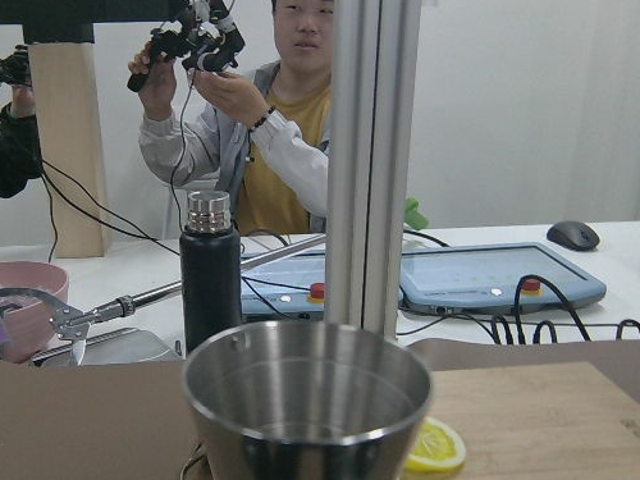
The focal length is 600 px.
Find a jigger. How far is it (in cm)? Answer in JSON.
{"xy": [309, 410], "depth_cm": 14.7}
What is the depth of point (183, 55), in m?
1.08
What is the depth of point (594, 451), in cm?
39.1
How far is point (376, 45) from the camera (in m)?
0.45
